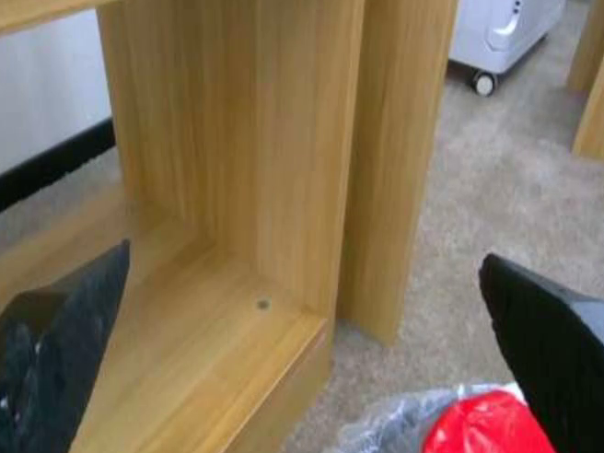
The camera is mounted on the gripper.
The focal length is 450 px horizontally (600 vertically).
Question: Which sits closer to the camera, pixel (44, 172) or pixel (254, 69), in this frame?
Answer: Pixel (254, 69).

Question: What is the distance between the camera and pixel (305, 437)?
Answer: 0.508 m.

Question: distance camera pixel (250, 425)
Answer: 0.422 m.

